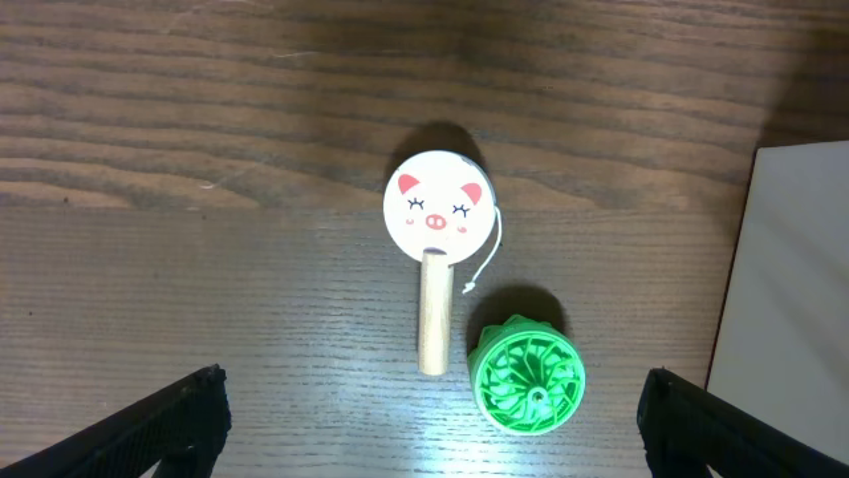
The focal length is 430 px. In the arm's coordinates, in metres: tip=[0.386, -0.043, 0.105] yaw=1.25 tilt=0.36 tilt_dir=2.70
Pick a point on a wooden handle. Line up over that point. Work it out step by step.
Wooden handle: at (438, 271)
Going straight down, the gripper lands at: (414, 284)
Error right in the picture ≈ 0.010 m
Error up in the picture ≈ 0.010 m
Picture right, in the arm's axes = (cos(yaw), sin(yaw)) = (cos(1.25), sin(1.25)) = (0.315, 0.949)
Picture up, in the arm's axes = (-sin(yaw), cos(yaw)) = (-0.949, 0.315)
Move = error right · picture right + error up · picture up = 0.010 · (0.315, 0.949) + 0.010 · (-0.949, 0.315) = (-0.006, 0.013) m
Goal = tip + move = (0.386, -0.043) + (-0.006, 0.013) = (0.380, -0.030) m
Distance to move = √((-0.006)² + 0.013²) = 0.014 m
Lined up before moving (within 0.02 m)? 0.014 < 0.02, so yes
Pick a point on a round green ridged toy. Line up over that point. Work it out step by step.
Round green ridged toy: at (525, 365)
Going straight down, the gripper lands at: (414, 284)
Error right in the picture ≈ 0.049 m
Error up in the picture ≈ -0.031 m
Picture right, in the arm's axes = (cos(yaw), sin(yaw)) = (cos(1.25), sin(1.25)) = (0.315, 0.949)
Picture up, in the arm's axes = (-sin(yaw), cos(yaw)) = (-0.949, 0.315)
Move = error right · picture right + error up · picture up = 0.049 · (0.315, 0.949) + (-0.031) · (-0.949, 0.315) = (0.045, 0.037) m
Goal = tip + move = (0.386, -0.043) + (0.045, 0.037) = (0.431, -0.006) m
Distance to move = √(0.045² + 0.037²) = 0.058 m
Lined up before moving (within 0.02 m)? 0.058 ≥ 0.02, so no
